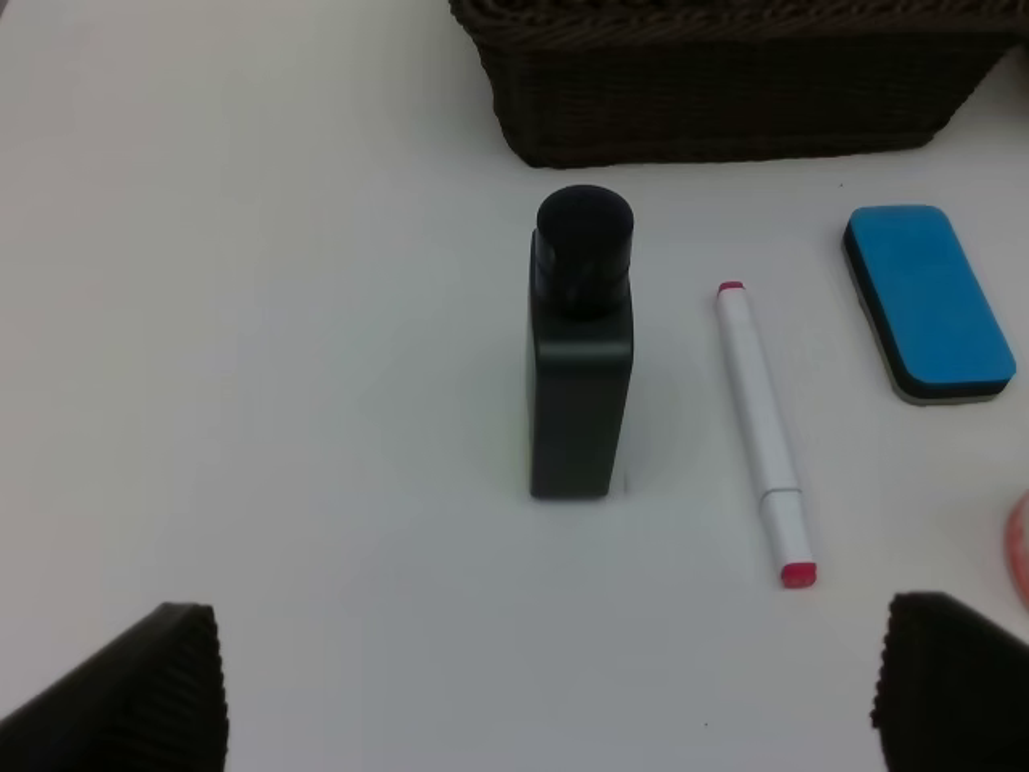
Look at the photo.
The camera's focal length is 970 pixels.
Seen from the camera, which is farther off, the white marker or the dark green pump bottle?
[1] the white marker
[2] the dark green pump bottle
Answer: [1]
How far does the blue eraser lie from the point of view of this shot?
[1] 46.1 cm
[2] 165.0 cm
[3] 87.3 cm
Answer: [1]
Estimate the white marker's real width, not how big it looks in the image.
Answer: 1.7 cm
